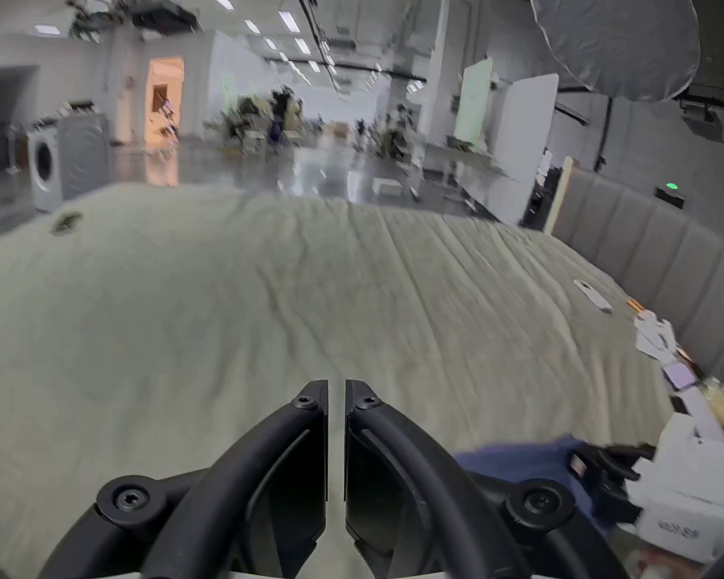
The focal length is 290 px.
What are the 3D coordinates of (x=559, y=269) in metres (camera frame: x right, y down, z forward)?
(0.641, -0.047, 0.791)

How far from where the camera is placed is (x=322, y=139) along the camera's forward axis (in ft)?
20.288

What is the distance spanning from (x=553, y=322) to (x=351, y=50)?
815.8 cm

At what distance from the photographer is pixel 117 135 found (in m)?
4.276

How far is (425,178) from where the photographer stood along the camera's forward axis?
4.997 meters

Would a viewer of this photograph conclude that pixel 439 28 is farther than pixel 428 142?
Yes

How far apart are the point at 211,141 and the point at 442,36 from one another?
549.2 centimetres

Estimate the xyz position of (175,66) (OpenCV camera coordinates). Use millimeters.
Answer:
(-4371, -5227, 4332)

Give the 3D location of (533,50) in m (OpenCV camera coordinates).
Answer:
(4.391, -5.563, 4.471)

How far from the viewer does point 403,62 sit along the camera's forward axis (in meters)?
5.691

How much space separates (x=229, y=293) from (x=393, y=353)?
266 mm

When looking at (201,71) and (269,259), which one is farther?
(201,71)

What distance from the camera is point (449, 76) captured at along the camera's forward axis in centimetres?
454.5

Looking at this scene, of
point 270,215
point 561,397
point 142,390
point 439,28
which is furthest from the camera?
point 439,28

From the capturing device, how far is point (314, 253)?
0.595m

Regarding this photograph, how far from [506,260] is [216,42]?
7531 millimetres

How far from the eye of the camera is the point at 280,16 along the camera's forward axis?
4.569 meters

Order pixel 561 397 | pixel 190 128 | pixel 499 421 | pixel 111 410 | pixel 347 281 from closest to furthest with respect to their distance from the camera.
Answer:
pixel 111 410
pixel 499 421
pixel 561 397
pixel 347 281
pixel 190 128

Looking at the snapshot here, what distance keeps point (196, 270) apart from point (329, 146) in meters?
6.632

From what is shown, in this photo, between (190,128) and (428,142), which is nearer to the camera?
(428,142)

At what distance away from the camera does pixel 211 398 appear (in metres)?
0.263

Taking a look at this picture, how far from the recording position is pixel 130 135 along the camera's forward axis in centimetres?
470.5

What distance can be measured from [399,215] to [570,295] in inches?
23.41
